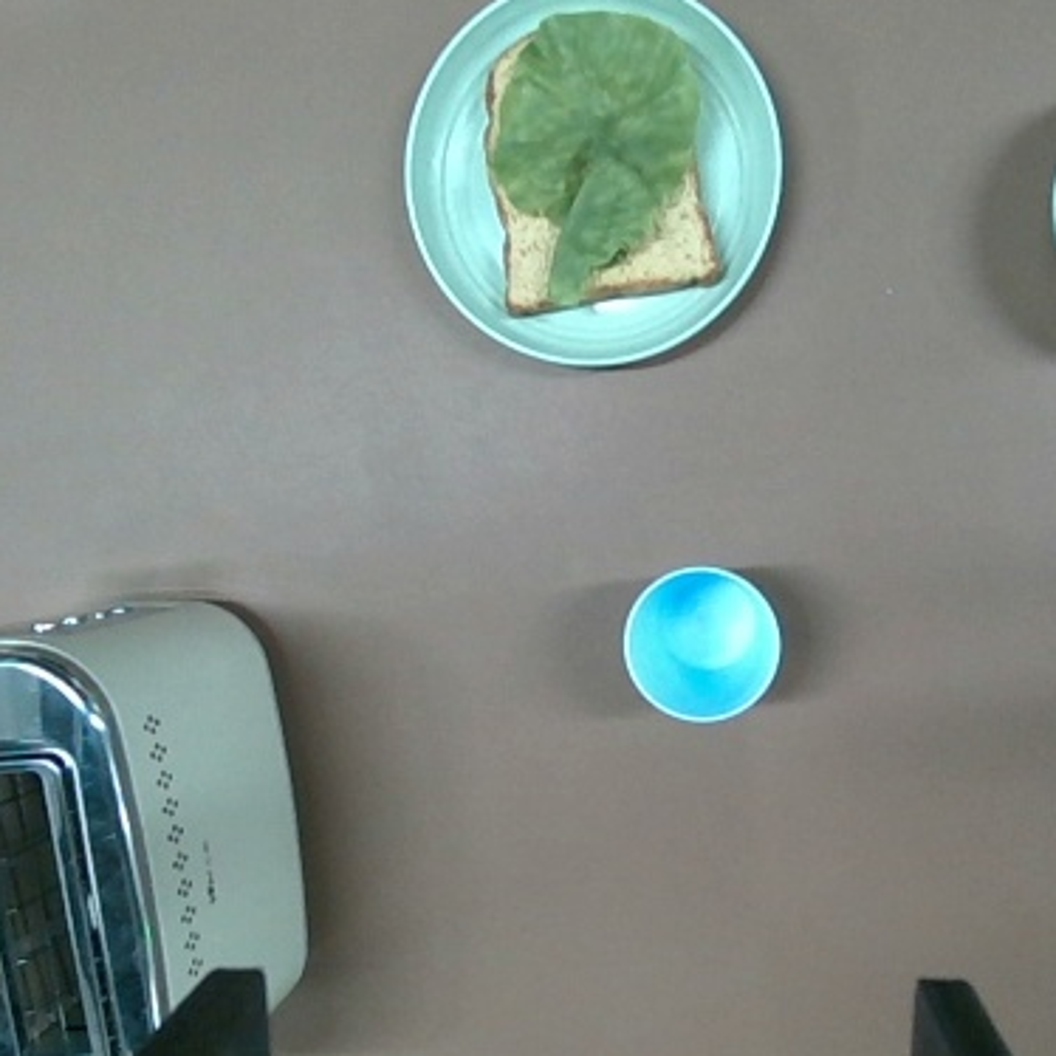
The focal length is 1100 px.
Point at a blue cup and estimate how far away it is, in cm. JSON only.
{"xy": [704, 642], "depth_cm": 61.7}
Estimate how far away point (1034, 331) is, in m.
0.587
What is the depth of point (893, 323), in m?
0.593
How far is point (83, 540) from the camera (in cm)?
64.7
